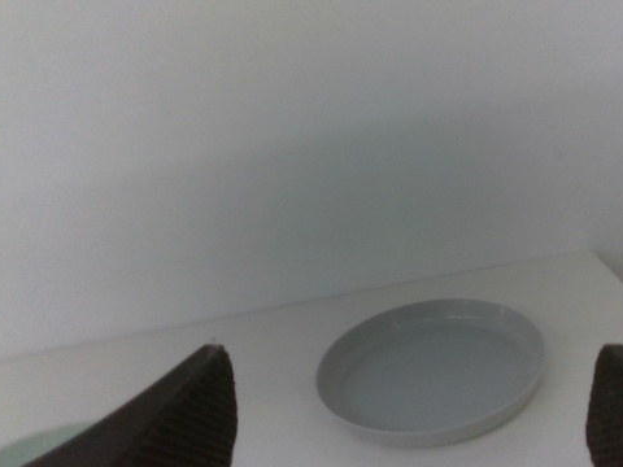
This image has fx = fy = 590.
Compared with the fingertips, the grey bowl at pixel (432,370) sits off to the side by 3.4cm to the right.
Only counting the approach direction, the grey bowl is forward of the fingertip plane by 31.7cm.
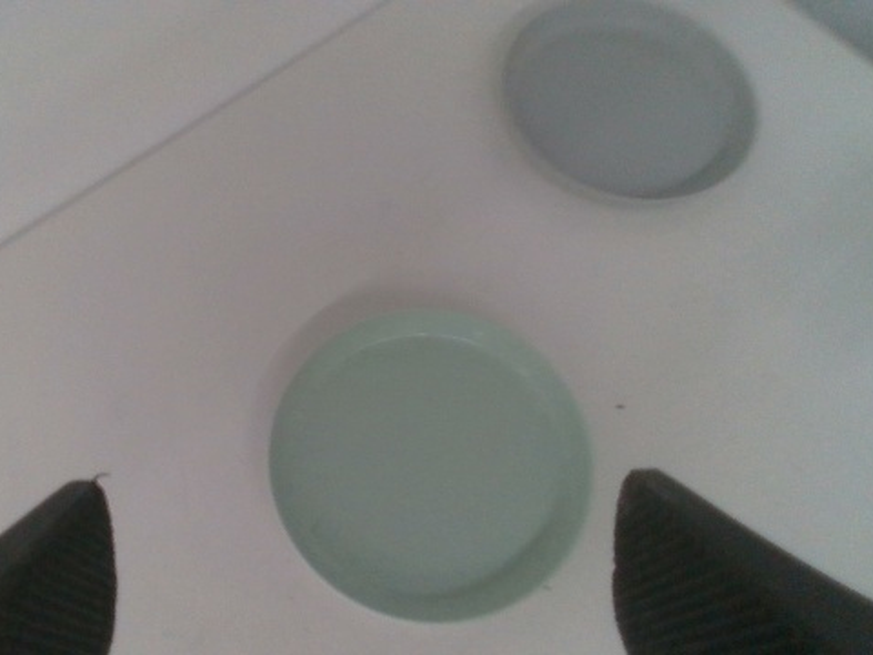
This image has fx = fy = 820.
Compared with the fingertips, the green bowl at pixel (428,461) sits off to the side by 5.1cm to the right.
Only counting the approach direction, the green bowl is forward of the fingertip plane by 32.5cm.
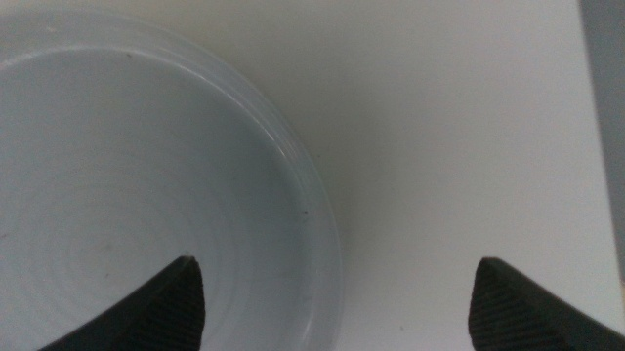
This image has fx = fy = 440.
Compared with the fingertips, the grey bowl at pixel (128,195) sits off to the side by 8.0cm to the left.
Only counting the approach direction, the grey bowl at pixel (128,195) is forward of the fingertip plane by 6.1cm.
